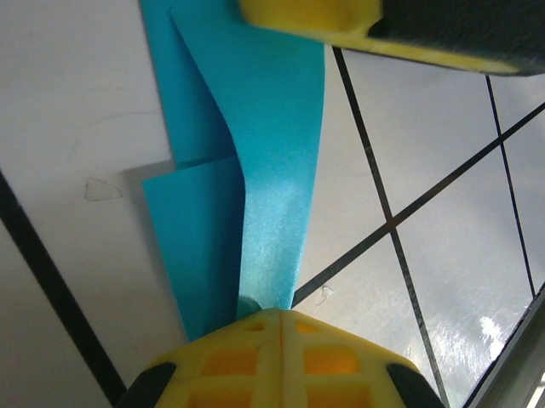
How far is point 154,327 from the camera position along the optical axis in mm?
78

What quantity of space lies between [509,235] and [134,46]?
0.656 feet

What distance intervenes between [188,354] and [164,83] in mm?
61

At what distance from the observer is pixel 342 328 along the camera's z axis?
11.2 centimetres

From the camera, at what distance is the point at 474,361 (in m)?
0.160

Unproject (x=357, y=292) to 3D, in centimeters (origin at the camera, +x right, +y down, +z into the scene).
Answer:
(3.0, 3.0, 11.6)

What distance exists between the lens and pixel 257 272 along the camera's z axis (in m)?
0.089

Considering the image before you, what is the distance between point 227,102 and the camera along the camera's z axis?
0.276ft

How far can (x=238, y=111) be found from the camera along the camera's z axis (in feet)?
0.281

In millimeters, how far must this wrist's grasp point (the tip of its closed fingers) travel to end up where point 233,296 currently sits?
17

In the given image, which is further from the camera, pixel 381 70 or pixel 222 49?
pixel 381 70

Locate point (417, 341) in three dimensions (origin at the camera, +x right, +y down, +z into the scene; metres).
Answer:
(0.059, 0.055, 0.135)

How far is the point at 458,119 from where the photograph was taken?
0.502 feet

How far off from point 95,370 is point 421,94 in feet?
0.473

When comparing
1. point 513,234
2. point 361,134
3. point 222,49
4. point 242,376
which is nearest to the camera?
point 242,376

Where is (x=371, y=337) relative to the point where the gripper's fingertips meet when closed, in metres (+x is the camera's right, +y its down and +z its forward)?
(0.035, 0.013, 0.026)

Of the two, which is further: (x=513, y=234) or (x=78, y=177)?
(x=513, y=234)

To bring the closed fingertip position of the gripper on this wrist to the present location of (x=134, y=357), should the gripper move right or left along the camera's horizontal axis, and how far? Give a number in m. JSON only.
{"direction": "left", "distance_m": 0.033}

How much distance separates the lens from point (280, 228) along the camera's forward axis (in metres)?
0.093

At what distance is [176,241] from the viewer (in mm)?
79

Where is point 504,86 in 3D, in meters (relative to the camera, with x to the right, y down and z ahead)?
(0.126, -0.065, 0.180)

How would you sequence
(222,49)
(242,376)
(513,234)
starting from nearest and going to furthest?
(242,376)
(222,49)
(513,234)

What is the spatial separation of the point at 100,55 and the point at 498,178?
18.8 cm

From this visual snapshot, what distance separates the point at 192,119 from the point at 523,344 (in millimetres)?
217

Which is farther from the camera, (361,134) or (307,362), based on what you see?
(361,134)

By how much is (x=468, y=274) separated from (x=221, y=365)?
13.4 centimetres

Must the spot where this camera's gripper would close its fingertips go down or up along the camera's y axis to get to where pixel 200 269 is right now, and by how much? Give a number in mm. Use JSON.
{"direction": "up", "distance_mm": 19}
